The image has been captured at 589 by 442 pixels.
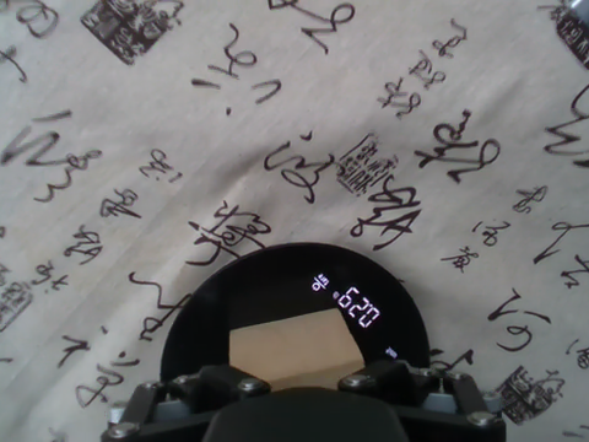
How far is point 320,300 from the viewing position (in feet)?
0.96

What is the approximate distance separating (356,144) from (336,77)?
3.5cm

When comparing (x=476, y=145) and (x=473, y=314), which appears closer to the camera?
(x=476, y=145)

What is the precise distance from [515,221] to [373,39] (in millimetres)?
133

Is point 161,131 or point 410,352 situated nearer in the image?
point 161,131

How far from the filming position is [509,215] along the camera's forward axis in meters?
0.32

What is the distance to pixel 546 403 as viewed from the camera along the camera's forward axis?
1.099 feet

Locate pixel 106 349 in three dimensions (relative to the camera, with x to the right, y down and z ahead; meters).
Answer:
(-0.102, 0.070, 0.306)

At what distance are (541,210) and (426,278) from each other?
77 mm

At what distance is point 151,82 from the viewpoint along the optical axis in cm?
27.6

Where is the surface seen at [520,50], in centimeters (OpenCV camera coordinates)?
(11.7, -8.7, 28.2)

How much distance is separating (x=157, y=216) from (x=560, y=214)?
0.743 ft

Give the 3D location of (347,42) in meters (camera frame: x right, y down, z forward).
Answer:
(0.027, -0.090, 0.280)

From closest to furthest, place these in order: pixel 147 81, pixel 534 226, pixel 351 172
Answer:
1. pixel 147 81
2. pixel 351 172
3. pixel 534 226

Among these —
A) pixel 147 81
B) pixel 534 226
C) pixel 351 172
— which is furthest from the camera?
pixel 534 226

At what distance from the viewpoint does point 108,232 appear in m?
0.29

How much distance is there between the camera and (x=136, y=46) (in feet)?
0.90

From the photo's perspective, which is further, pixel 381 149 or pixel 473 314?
pixel 473 314

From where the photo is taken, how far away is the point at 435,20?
279mm

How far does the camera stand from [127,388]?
31.1 cm

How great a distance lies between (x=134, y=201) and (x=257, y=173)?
0.07m

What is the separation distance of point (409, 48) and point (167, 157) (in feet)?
0.44

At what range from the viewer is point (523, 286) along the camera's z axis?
0.33 m
